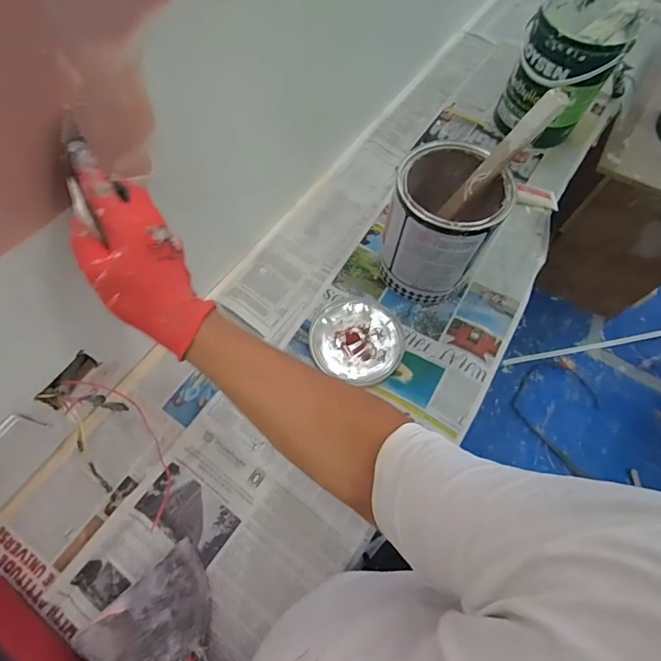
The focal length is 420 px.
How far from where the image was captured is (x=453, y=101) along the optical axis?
958mm

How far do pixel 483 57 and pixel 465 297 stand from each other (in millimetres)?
715

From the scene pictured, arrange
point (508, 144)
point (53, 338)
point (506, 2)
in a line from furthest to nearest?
1. point (506, 2)
2. point (508, 144)
3. point (53, 338)

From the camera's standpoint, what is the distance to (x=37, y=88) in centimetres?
31.3

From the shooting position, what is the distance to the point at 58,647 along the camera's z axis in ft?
1.587

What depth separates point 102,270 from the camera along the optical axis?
342 mm

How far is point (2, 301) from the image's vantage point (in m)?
0.408

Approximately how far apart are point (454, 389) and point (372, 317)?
175mm

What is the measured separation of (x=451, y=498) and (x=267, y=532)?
1.250 ft

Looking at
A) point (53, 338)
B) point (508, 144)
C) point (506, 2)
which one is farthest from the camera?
point (506, 2)

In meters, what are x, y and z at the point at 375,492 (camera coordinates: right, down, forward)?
(0.037, 0.134, 0.350)

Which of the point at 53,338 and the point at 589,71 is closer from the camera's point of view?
the point at 53,338

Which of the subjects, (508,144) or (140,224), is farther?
(508,144)

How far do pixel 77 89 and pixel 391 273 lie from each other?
49.9 cm

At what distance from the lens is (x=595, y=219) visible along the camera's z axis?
138.9cm

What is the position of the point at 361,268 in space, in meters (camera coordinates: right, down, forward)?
(0.057, -0.114, 0.762)

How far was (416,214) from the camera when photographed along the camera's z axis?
0.565 meters

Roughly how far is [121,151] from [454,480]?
1.402 ft

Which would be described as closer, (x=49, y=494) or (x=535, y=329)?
(x=49, y=494)

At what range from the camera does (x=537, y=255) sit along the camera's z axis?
2.617 ft

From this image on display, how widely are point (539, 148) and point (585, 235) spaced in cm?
71.2

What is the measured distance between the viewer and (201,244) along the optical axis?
2.368ft

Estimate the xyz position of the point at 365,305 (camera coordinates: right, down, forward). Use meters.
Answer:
(0.060, -0.043, 0.724)
